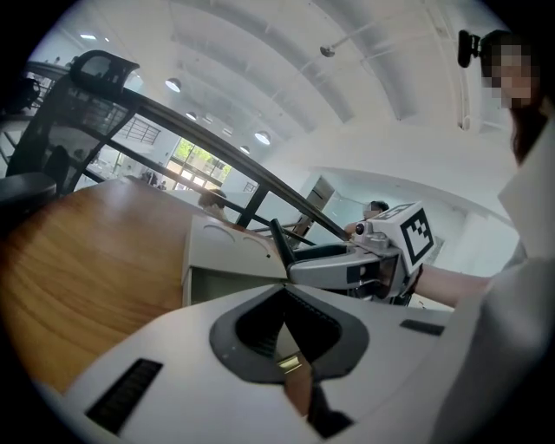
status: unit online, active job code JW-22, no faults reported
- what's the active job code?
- the active job code is JW-22.
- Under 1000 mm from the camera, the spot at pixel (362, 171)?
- no
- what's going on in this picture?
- a wrist-camera view shows a gripper by a wooden surface with a whitish box on it, while a person stands at the right holding another device with a black and white marker in a bright, white-ceilinged room.
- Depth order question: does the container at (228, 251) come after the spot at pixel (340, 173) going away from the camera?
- no
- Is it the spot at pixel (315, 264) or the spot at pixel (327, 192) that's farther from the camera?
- the spot at pixel (327, 192)
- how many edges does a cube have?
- a cube has 12 edges.
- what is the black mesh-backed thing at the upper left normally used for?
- sitting on
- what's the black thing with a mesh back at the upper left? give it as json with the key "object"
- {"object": "office chair"}
